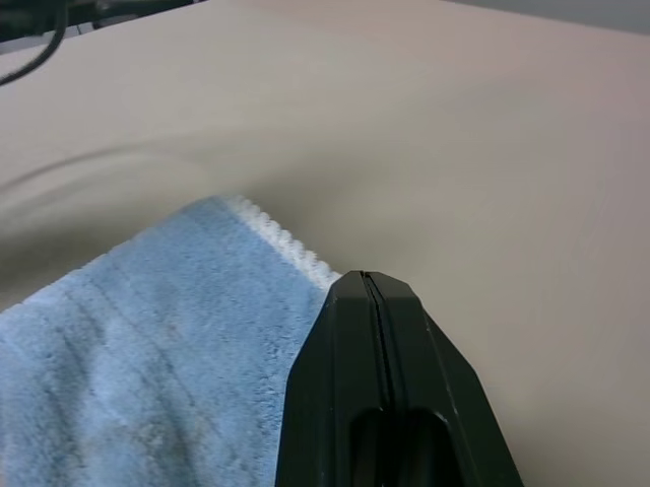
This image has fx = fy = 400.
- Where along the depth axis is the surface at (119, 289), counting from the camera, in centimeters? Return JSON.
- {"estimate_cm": 12.4}
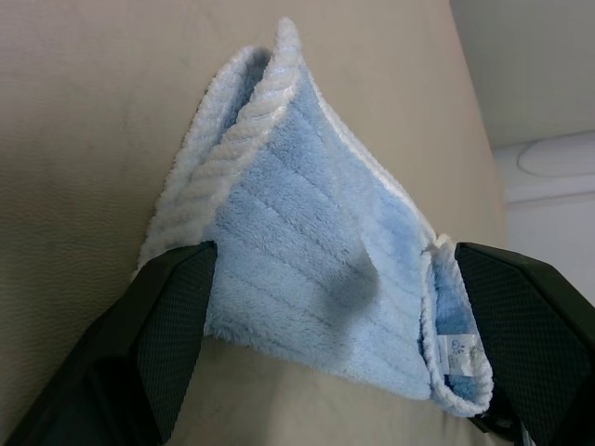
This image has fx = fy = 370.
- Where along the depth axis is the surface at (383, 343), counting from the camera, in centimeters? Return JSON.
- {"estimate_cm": 14.6}
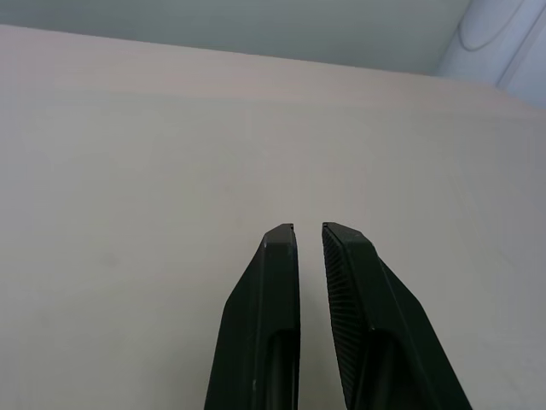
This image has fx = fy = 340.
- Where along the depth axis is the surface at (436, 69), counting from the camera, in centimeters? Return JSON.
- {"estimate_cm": 83.0}
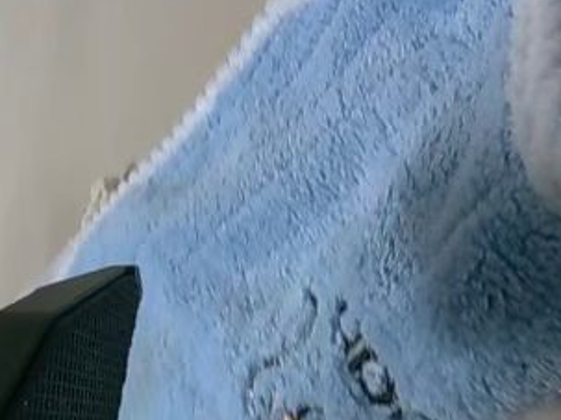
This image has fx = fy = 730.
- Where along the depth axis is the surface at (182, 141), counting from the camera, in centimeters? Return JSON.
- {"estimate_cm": 17.8}
